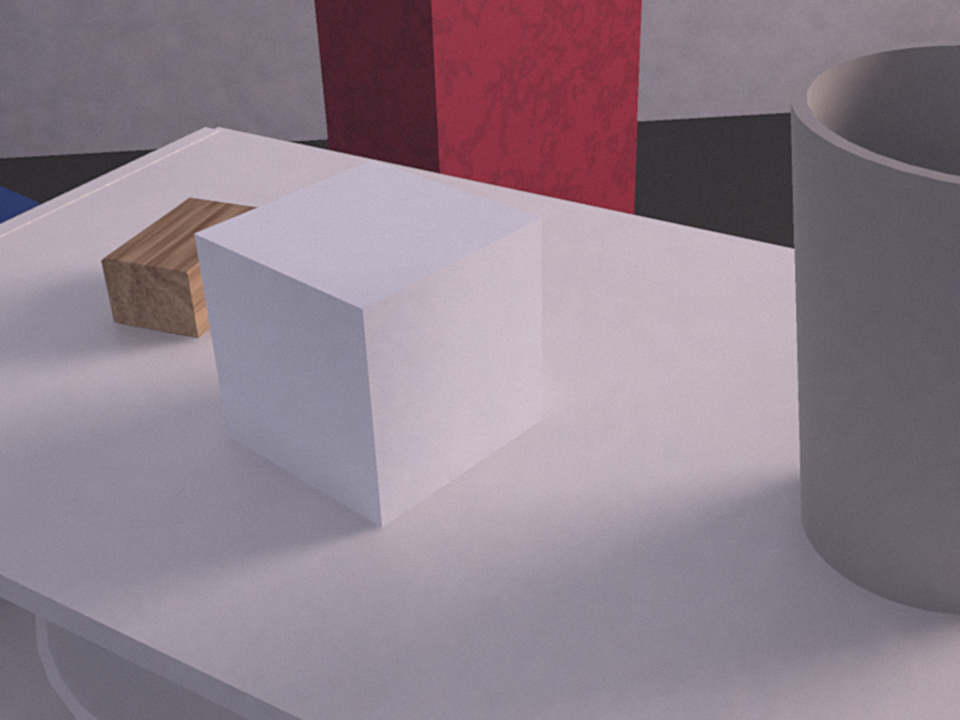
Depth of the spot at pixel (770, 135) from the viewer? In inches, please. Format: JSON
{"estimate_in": 131.0}
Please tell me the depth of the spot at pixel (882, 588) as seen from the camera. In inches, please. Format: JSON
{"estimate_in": 9.8}
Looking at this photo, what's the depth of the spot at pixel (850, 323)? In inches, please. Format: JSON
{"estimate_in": 8.7}
